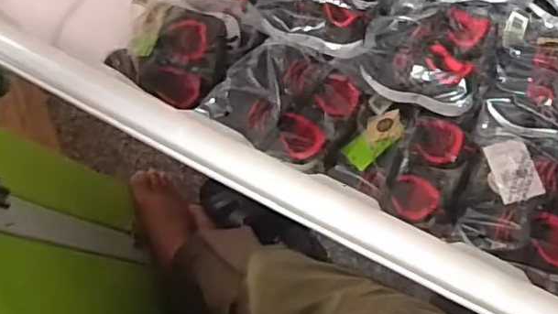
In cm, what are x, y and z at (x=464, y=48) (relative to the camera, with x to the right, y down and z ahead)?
(23.0, -13.4, 66.6)

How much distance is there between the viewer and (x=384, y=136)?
71.2 centimetres

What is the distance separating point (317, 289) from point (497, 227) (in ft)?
0.708

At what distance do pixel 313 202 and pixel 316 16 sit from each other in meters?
0.322

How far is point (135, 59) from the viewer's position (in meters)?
0.799

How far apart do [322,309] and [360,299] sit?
0.039 meters

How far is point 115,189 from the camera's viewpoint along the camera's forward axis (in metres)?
0.988

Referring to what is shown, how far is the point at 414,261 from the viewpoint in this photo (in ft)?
1.526

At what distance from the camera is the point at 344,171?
0.721 m

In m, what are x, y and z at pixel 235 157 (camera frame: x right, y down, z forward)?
(-0.035, -0.002, 0.530)

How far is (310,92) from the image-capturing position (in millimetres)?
702

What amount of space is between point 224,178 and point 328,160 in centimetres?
23.7

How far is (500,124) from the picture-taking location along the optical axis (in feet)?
2.174

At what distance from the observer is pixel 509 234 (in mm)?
617

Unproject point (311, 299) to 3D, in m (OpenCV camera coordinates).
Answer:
(0.038, 0.143, 0.603)

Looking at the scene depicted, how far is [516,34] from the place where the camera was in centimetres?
68.8
